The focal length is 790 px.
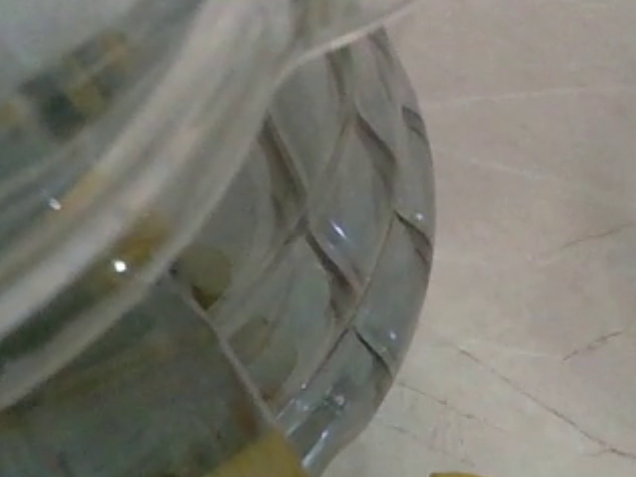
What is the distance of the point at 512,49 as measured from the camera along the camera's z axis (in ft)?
0.484

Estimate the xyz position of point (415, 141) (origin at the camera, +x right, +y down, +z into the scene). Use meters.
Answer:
(0.017, -0.017, 0.140)

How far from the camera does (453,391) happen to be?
0.125 m

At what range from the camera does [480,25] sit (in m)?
0.149

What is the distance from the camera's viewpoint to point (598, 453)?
0.123 metres

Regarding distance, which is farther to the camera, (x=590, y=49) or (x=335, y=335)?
(x=590, y=49)

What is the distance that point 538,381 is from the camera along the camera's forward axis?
12.6 centimetres

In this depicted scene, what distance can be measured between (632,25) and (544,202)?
4.4 centimetres

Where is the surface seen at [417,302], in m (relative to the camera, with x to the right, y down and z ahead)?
(0.016, 0.010, 0.130)

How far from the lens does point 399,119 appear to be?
14.0cm

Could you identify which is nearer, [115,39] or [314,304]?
[314,304]

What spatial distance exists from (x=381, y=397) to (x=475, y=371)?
1.6 centimetres

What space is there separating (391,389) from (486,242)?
30 millimetres

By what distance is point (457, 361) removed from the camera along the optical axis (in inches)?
5.00

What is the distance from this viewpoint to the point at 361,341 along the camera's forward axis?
0.402 ft

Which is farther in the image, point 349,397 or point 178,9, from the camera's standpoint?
point 178,9

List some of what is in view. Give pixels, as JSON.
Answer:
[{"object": "clear dripper", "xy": [21, 133]}]
